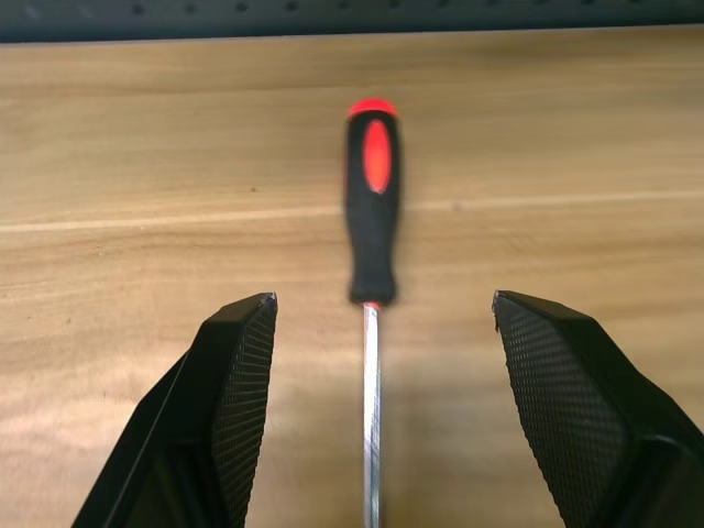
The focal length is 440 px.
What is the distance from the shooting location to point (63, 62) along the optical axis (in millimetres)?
221

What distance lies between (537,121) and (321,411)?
169 millimetres

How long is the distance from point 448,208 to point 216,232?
0.337 feet

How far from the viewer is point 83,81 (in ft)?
0.71

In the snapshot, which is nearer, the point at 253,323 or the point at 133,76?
the point at 253,323

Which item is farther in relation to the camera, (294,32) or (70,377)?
(294,32)

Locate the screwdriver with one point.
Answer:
(373, 215)

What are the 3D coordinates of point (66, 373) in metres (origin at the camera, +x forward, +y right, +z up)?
(0.168, -0.111, -0.042)

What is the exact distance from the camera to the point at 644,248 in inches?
7.48

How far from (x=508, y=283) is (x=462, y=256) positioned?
22mm

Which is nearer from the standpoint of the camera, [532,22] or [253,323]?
[253,323]

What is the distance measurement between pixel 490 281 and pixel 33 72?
247 millimetres

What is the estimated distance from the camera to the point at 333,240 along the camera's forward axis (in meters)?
0.19

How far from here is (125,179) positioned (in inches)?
7.83

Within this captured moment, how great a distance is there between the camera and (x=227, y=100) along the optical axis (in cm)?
21.4

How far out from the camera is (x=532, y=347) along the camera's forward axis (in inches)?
3.34

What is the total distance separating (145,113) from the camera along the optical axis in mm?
211

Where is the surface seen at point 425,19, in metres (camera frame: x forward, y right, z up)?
(0.218, 0.037, 0.126)
